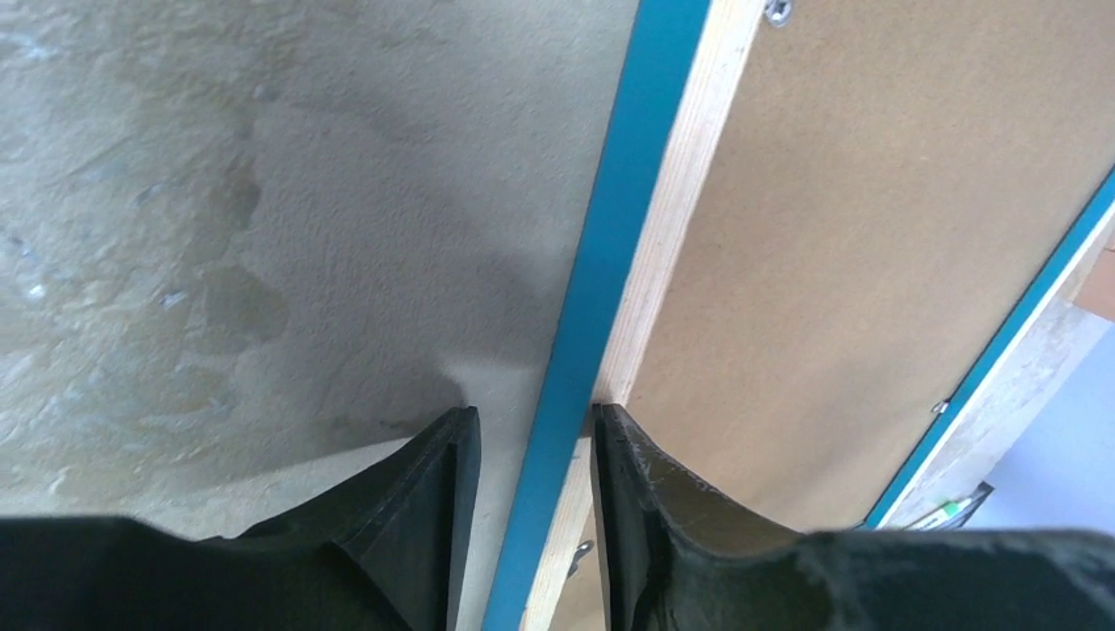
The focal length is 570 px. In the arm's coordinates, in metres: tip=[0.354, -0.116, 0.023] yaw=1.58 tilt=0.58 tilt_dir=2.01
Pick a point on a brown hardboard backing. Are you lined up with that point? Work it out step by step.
Brown hardboard backing: pixel (915, 154)
Where the gripper would land: (516, 391)
Error right in the image ≈ 0.150 m
Error up in the image ≈ 0.045 m
Image right, in the arm's axes = (cos(yaw), sin(yaw)) = (cos(1.58), sin(1.58)) = (-0.009, 1.000)
Image up, in the arm's axes = (-sin(yaw), cos(yaw)) = (-1.000, -0.009)
Move = error right * image right + error up * image up = 0.150 * (-0.009, 1.000) + 0.045 * (-1.000, -0.009) = (-0.046, 0.150) m
Target = tip + move = (0.354, -0.116) + (-0.046, 0.150) = (0.308, 0.034) m
Length of the move = sqrt((-0.046)^2 + 0.150^2) = 0.157 m
Lined up (within 0.02 m)? 0.157 >= 0.02, so no
